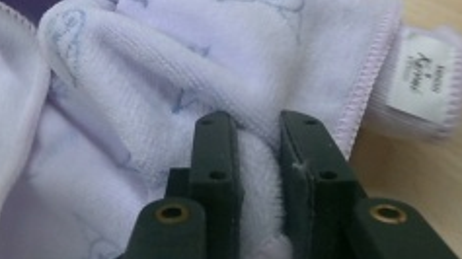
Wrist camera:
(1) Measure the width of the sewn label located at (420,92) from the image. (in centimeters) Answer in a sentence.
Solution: The width of the sewn label located at (420,92) is 1.7 cm.
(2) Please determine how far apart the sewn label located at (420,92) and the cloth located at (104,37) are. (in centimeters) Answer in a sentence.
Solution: The straight-line distance between the sewn label located at (420,92) and the cloth located at (104,37) is 10.0 cm.
